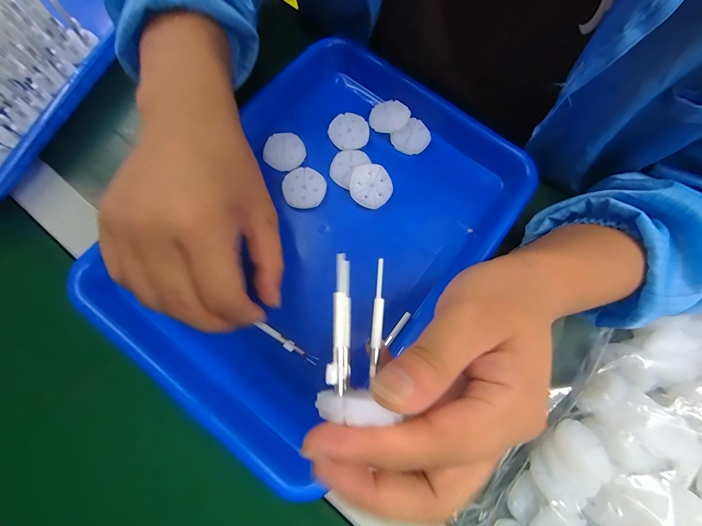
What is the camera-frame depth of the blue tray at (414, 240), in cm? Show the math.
Opposite edges: (421, 85), (189, 415)
Actual size across the line of sight ≈ 34.7 cm
Size in the image = √((421 - 189)² + (415 - 85)²) = 403 px
Focal length ≈ 310 px
Depth = focal length · actual size / size in the image = 310 · 34.7 / 403 = 26.7 cm
